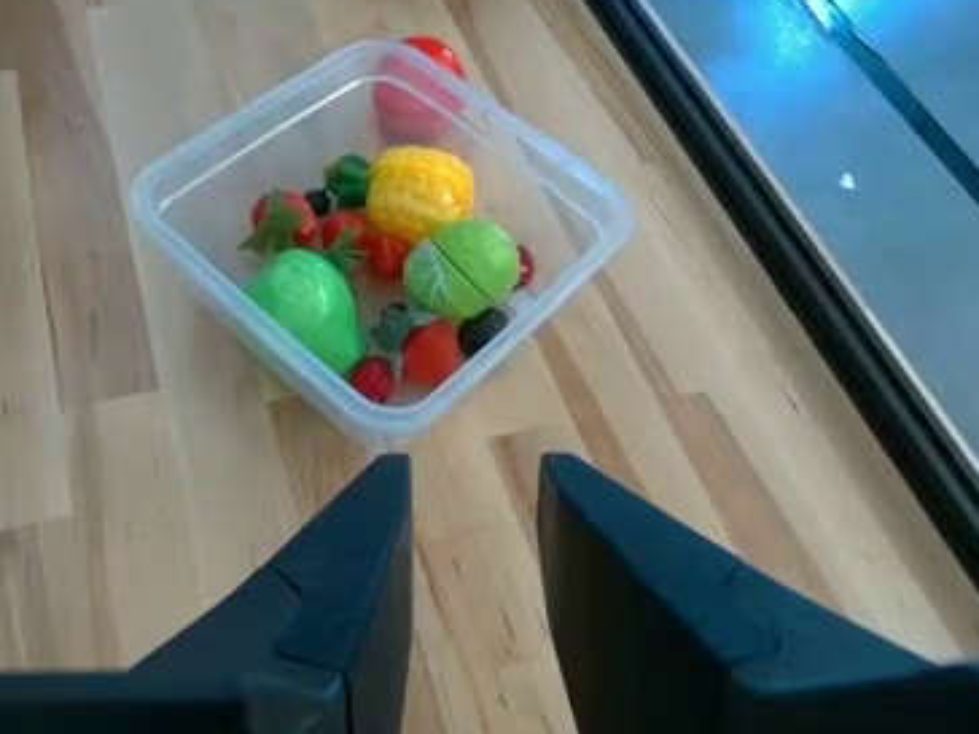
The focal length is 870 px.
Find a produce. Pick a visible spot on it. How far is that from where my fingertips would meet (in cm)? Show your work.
Where the fingertips would meet: pixel (477, 492), depth: about 10.9 cm
Produce: pixel (420, 178), depth: about 41.5 cm
Ahead = object depth - fingertip depth = 41.5 - 10.9 = 30.6 cm
Right of the fingertips: about 0.3 cm
Down from the fingertips: about -9.7 cm
Distance = sqrt(ahead^2 + right^2 + down^2) = sqrt(30.6^2 + 0.3^2 + (-9.7)^2) = 32.1 cm
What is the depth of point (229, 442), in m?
0.387
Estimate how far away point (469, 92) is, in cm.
42.6
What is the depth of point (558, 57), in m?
0.563
